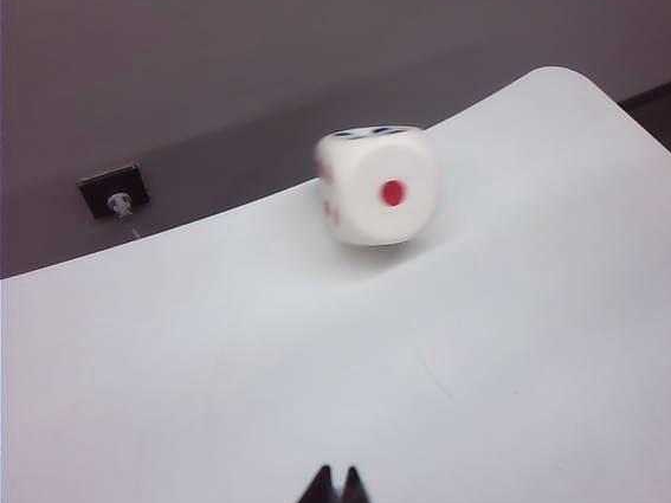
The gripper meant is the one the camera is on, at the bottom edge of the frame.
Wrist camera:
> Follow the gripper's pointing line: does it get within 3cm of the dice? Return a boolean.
False
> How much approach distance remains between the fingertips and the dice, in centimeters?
32.7
